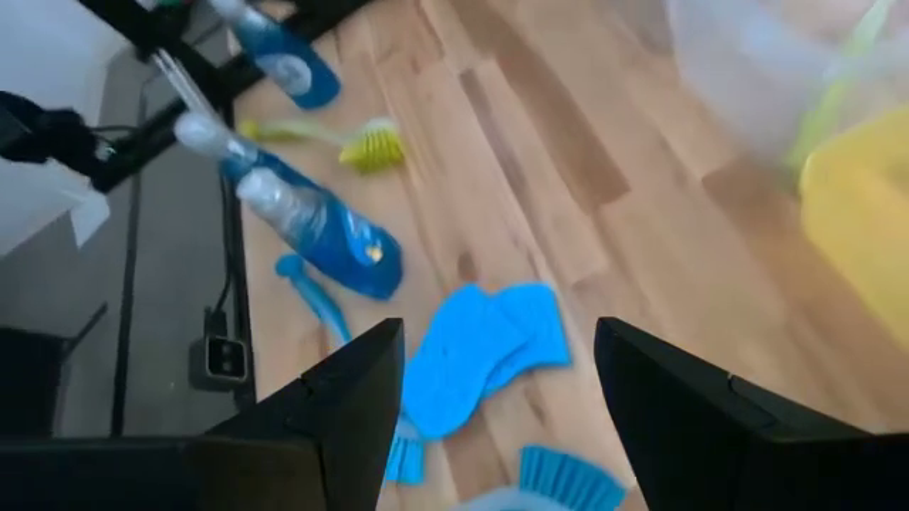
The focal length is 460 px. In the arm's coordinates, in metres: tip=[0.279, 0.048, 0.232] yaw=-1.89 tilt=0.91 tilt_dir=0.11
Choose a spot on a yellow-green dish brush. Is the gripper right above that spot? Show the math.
Yellow-green dish brush: at (371, 146)
Where the gripper would land: (652, 424)
Gap right in the picture ≈ -0.227 m
Gap up in the picture ≈ 0.278 m
Picture right, in the arm's axes = (cos(yaw), sin(yaw)) = (cos(-1.89), sin(-1.89)) = (-0.314, -0.949)
Picture up, in the arm's axes = (-sin(yaw), cos(yaw)) = (0.949, -0.314)
Move = gap right × picture right + gap up × picture up = -0.227 × (-0.314, -0.949) + 0.278 × (0.949, -0.314) = (0.335, 0.128) m
Target = tip + move = (0.279, 0.048) + (0.335, 0.128) = (0.614, 0.176) m
Distance to move = √(0.335² + 0.128²) = 0.359 m
Lined up (within 0.02 m)? 0.359 ≥ 0.02, so no
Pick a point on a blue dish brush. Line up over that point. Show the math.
Blue dish brush: at (563, 484)
Where the gripper would land: (652, 424)
Gap right in the picture ≈ -0.058 m
Gap up in the picture ≈ -0.037 m
Picture right, in the arm's axes = (cos(yaw), sin(yaw)) = (cos(-1.89), sin(-1.89)) = (-0.314, -0.949)
Picture up, in the arm's axes = (-sin(yaw), cos(yaw)) = (0.949, -0.314)
Move = gap right × picture right + gap up × picture up = -0.058 × (-0.314, -0.949) + (-0.037) × (0.949, -0.314) = (-0.017, 0.067) m
Target = tip + move = (0.279, 0.048) + (-0.017, 0.067) = (0.262, 0.115) m
Distance to move = √((-0.017)² + 0.067²) = 0.069 m
Already lined up (within 0.02 m)? 0.069 ≥ 0.02, so no
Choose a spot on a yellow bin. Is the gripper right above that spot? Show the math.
Yellow bin: at (854, 182)
Where the gripper would land: (652, 424)
Gap right in the picture ≈ 0.153 m
Gap up in the picture ≈ 0.149 m
Picture right, in the arm's axes = (cos(yaw), sin(yaw)) = (cos(-1.89), sin(-1.89)) = (-0.314, -0.949)
Picture up, in the arm's axes = (-sin(yaw), cos(yaw)) = (0.949, -0.314)
Move = gap right × picture right + gap up × picture up = 0.153 × (-0.314, -0.949) + 0.149 × (0.949, -0.314) = (0.093, -0.192) m
Target = tip + move = (0.279, 0.048) + (0.093, -0.192) = (0.372, -0.144) m
Distance to move = √(0.093² + (-0.192)²) = 0.213 m
Lined up (within 0.02 m)? 0.213 ≥ 0.02, so no
